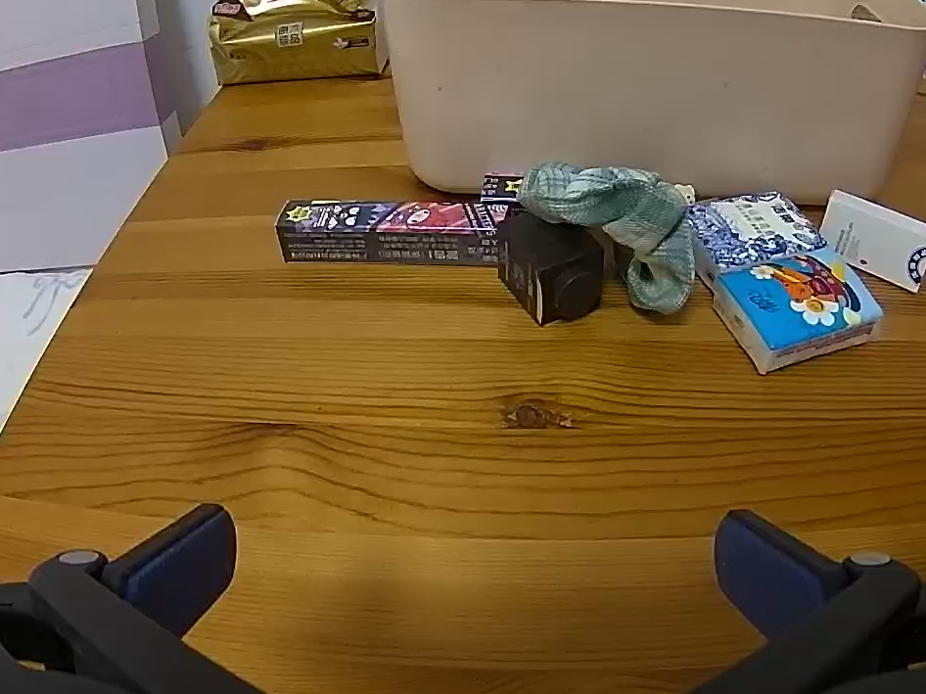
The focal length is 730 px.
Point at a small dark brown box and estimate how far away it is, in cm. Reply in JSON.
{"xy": [551, 283], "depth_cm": 30.3}
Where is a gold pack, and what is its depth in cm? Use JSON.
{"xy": [292, 28], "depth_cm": 49.6}
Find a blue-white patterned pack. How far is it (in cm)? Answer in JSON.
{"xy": [757, 229], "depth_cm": 32.6}
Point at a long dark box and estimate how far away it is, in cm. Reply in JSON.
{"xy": [385, 231], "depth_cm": 33.7}
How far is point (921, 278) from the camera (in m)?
0.32
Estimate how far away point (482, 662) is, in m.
0.21
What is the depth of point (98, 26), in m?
0.61
